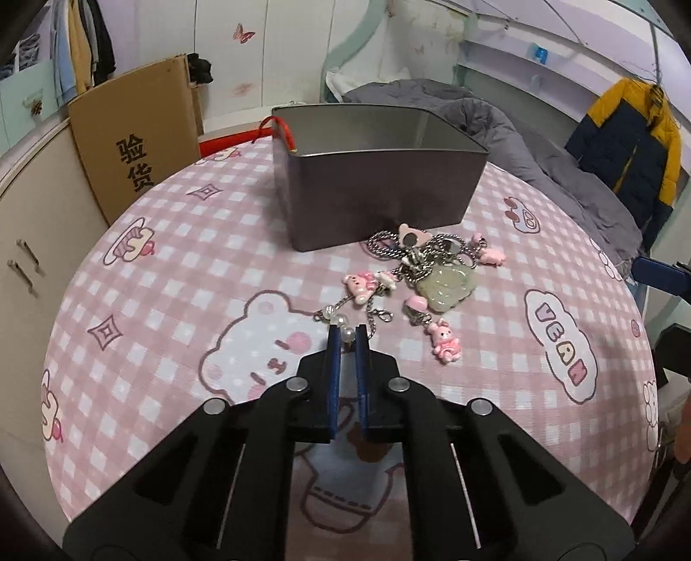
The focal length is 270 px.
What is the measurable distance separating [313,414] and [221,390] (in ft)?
0.21

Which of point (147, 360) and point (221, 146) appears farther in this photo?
point (221, 146)

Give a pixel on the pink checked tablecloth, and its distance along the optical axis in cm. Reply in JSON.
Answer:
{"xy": [182, 258], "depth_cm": 15.6}

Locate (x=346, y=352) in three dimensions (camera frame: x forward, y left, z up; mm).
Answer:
(129, 1, -43)

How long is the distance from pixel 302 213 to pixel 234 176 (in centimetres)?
12.2

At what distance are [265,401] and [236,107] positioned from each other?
1679 mm

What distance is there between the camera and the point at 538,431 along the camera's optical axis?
0.327 feet

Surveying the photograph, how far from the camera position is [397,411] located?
0.227ft

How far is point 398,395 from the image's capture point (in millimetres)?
72

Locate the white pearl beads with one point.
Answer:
(340, 323)

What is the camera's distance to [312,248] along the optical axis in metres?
0.17

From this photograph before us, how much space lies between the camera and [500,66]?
1.26 meters

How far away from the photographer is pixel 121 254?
15.0 centimetres

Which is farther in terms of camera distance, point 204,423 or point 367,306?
point 367,306

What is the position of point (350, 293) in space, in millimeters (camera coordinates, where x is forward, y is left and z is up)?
(153, -2, -15)

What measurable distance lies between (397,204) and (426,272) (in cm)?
4.7

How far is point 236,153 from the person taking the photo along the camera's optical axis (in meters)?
0.25

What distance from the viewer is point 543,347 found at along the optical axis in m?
0.14

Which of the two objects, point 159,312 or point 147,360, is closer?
point 147,360

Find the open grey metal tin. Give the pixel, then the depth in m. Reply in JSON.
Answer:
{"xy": [375, 173], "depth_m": 0.143}
